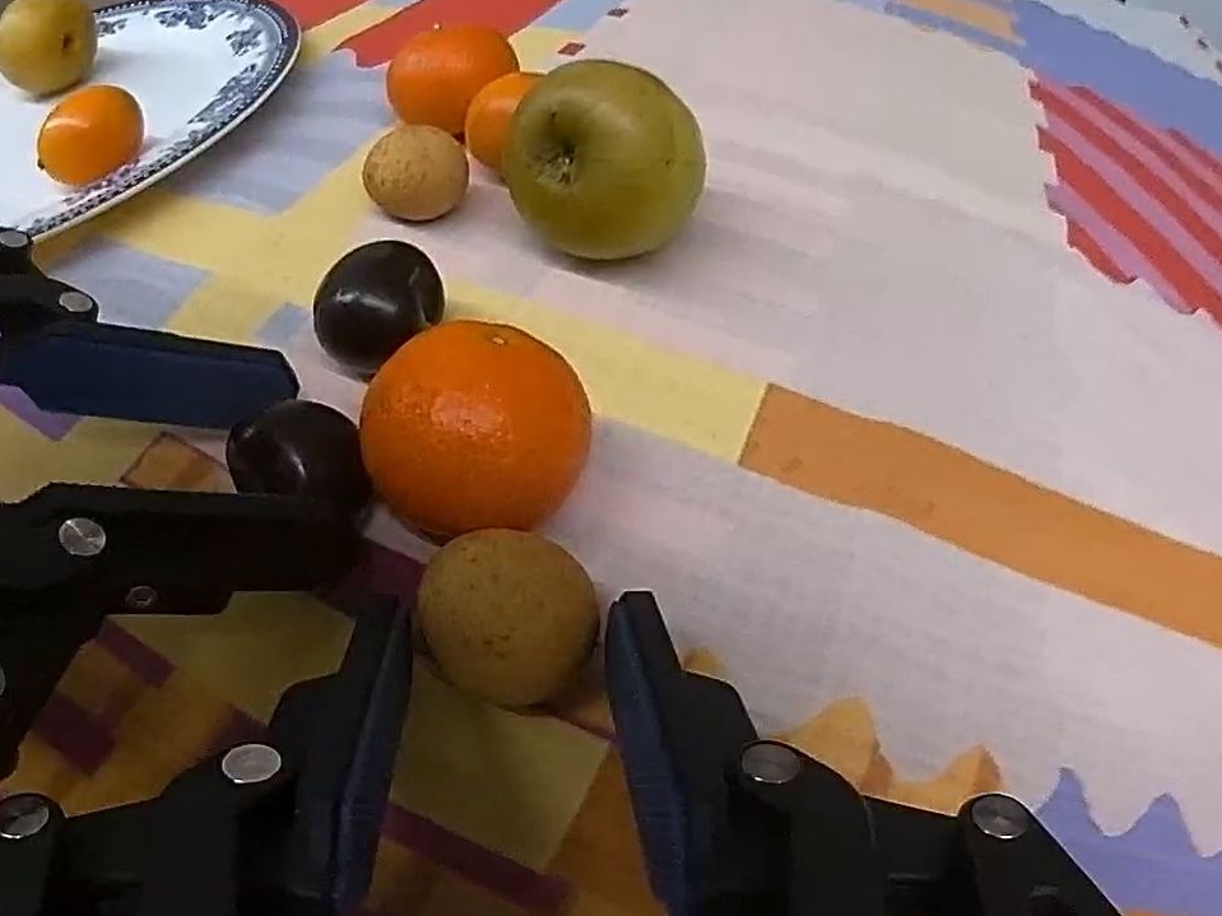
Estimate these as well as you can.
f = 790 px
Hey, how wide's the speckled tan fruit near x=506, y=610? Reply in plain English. The speckled tan fruit near x=506, y=610 is roughly 1.1in across.
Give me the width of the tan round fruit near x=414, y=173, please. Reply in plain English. A gripper closing on the tan round fruit near x=414, y=173 needs an opening of about 1.1in.
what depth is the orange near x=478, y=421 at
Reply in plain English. In camera coordinates, the orange near x=478, y=421 has a depth of 4.9in.
